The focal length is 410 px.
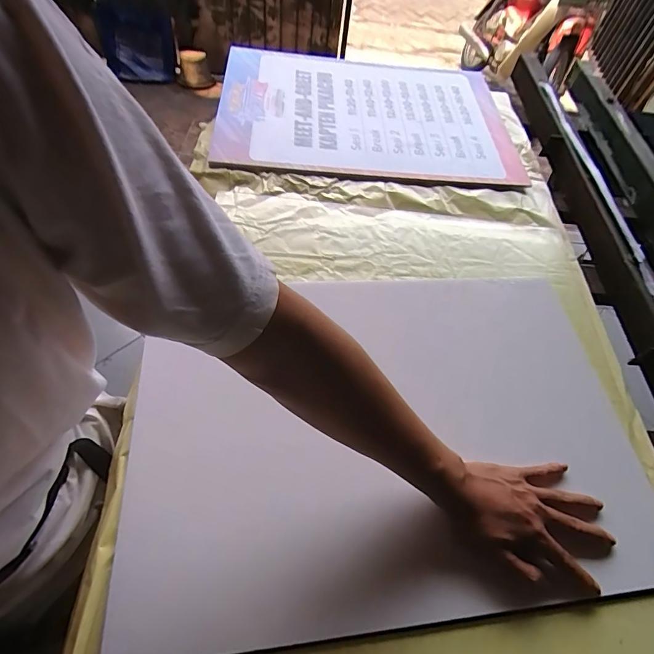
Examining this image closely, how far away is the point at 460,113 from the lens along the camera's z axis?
0.875 metres

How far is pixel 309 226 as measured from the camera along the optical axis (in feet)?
2.182

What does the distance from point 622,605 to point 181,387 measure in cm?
53.9

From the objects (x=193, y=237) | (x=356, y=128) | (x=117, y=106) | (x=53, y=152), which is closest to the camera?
(x=53, y=152)

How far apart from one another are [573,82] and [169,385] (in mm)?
1221

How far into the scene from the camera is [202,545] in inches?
18.76

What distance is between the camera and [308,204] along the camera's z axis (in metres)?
0.691

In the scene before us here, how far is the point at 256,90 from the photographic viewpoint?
2.700ft

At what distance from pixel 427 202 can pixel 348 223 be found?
6.44 inches

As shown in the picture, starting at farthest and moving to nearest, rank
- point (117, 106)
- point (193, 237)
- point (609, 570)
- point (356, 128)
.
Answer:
1. point (356, 128)
2. point (609, 570)
3. point (193, 237)
4. point (117, 106)

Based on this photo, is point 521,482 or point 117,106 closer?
point 117,106

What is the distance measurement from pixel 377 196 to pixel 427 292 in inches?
8.93

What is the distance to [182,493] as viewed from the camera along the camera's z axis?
1.644 feet

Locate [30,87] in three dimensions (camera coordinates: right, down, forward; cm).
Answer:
(-12.3, -10.0, 17.2)

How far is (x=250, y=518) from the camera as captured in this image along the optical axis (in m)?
0.492

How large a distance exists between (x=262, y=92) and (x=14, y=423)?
2.542 ft

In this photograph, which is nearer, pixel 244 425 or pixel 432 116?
pixel 244 425

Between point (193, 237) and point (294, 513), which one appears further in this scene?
point (294, 513)

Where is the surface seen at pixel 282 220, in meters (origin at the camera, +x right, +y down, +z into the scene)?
(-0.071, -0.170, 0.661)

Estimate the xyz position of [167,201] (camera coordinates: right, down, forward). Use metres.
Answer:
(-0.090, -0.071, 0.232)

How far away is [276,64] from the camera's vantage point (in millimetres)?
904

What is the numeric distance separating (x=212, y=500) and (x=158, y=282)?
14.26 inches

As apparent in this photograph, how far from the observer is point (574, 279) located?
0.650 metres
